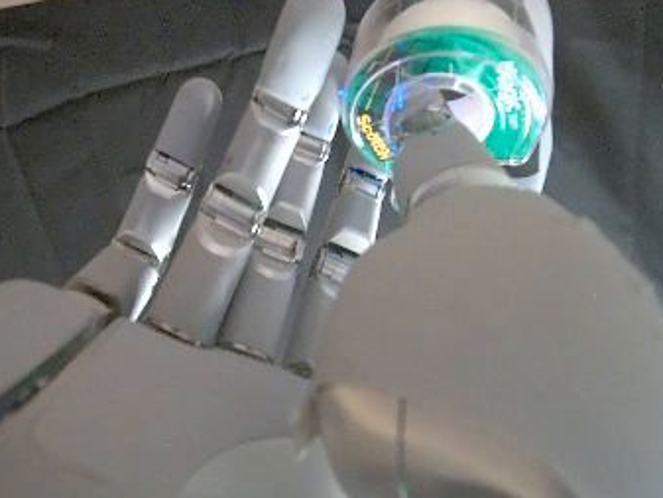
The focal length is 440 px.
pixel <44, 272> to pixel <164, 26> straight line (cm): 31.4
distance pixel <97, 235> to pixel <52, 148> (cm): 10.6
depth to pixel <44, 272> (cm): 50.8
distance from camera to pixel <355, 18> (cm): 52.3
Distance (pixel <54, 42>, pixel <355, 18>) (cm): 34.3
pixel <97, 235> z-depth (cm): 51.1
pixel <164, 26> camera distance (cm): 47.4
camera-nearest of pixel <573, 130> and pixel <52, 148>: pixel <52, 148>
